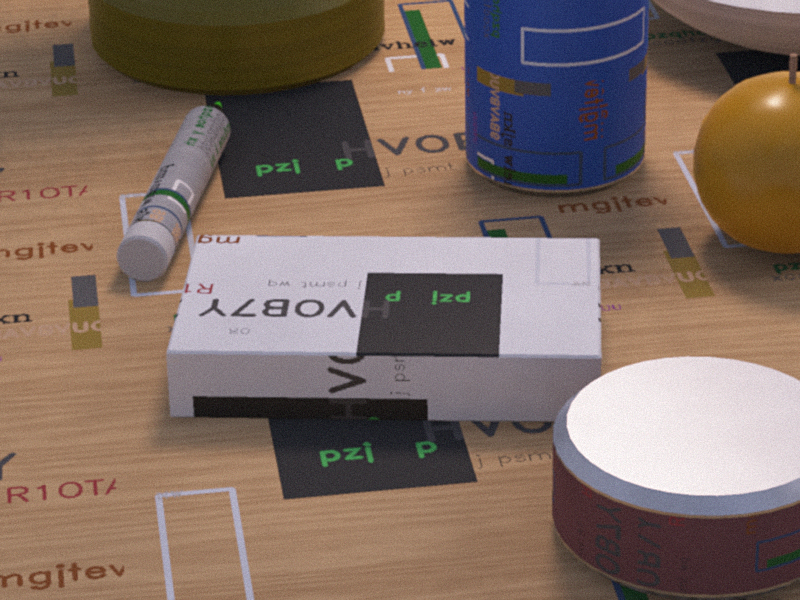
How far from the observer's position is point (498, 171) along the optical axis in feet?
3.290

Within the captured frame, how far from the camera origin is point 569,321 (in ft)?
2.860

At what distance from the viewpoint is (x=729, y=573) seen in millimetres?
769

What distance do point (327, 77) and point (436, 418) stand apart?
0.267 m

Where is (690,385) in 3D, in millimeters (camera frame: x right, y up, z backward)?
(85, -25, -814)

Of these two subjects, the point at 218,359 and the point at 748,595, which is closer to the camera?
the point at 748,595

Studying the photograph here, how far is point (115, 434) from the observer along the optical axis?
2.832ft

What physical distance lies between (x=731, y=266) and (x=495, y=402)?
0.132m

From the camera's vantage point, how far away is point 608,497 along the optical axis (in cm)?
77.0

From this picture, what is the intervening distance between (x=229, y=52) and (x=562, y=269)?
0.226 m

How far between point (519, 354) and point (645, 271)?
0.368 feet

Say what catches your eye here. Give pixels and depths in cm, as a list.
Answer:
- marker [174, 194]: 97.3 cm
- can [682, 478]: 76.9 cm

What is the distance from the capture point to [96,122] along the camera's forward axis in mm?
1068

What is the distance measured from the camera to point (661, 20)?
1.147m

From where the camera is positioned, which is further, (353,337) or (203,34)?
(203,34)

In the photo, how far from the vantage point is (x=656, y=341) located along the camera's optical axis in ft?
2.981

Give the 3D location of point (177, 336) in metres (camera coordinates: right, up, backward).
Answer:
(-0.069, -0.011, -0.868)

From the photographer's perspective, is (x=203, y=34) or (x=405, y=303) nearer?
(x=405, y=303)
